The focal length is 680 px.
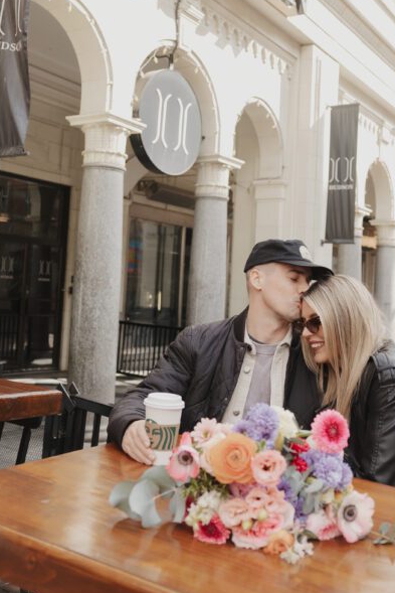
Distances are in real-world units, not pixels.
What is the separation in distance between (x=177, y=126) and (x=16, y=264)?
178 inches

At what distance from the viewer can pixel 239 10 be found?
916 centimetres

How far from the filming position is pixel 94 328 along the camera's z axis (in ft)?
24.1

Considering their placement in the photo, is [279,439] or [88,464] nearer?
[279,439]

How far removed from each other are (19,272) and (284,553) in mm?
10461

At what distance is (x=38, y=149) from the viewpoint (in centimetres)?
1144

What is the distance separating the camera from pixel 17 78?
214 inches

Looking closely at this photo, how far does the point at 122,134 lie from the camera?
7.26 metres

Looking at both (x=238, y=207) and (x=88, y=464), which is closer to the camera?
(x=88, y=464)

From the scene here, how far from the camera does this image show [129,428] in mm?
2211

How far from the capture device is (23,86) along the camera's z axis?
545 centimetres

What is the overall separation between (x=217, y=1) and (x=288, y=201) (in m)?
3.15

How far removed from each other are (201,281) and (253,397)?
256 inches

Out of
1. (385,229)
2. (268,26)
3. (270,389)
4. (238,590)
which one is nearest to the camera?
(238,590)

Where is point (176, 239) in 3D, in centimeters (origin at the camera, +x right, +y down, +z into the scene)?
(-50, -140, 1647)

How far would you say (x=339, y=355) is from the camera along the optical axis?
91.6 inches

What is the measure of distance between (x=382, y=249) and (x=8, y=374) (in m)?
8.24

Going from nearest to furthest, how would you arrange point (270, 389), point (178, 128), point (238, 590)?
1. point (238, 590)
2. point (270, 389)
3. point (178, 128)

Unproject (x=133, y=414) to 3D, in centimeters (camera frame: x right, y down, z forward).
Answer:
(-21, 39, 235)

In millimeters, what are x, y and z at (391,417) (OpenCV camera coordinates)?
(638, 394, 2254)

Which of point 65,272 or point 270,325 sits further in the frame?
point 65,272

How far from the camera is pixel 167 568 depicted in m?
1.39

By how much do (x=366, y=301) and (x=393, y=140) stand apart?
1290 cm
